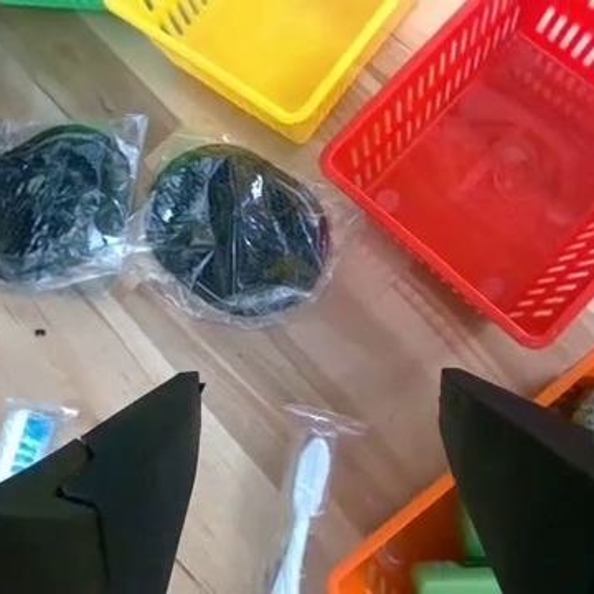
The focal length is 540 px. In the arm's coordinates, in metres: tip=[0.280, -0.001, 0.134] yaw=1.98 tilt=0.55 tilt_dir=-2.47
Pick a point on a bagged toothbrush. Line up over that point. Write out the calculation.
Bagged toothbrush: pixel (324, 426)
Where the gripper would land: (348, 390)
Error right in the image ≈ -0.012 m
Error up in the image ≈ -0.017 m
Image right, in the arm's axes = (cos(yaw), sin(yaw)) = (cos(1.98), sin(1.98)) = (-0.398, 0.917)
Image up, in the arm's axes = (-sin(yaw), cos(yaw)) = (-0.917, -0.398)
Move = error right × image right + error up × image up = -0.012 × (-0.398, 0.917) + (-0.017) × (-0.917, -0.398) = (0.020, -0.004) m
New position = tip + move = (0.280, -0.001) + (0.020, -0.004) = (0.300, -0.005) m
Length of the move = √(0.020² + (-0.004)²) = 0.02040 m
Lined up to begin with (within 0.02 m)? 0.02040 ≥ 0.02, so no
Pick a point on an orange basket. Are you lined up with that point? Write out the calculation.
Orange basket: pixel (416, 538)
Where the gripper would land: (348, 390)
Error right in the image ≈ 0.029 m
Error up in the image ≈ -0.065 m
Image right, in the arm's axes = (cos(yaw), sin(yaw)) = (cos(1.98), sin(1.98)) = (-0.398, 0.917)
Image up, in the arm's axes = (-sin(yaw), cos(yaw)) = (-0.917, -0.398)
Move = error right × image right + error up × image up = 0.029 × (-0.398, 0.917) + (-0.065) × (-0.917, -0.398) = (0.048, 0.052) m
New position = tip + move = (0.280, -0.001) + (0.048, 0.052) = (0.328, 0.051) m
Length of the move = √(0.048² + 0.052²) = 0.071 m
Lined up (within 0.02 m)? 0.071 ≥ 0.02, so no
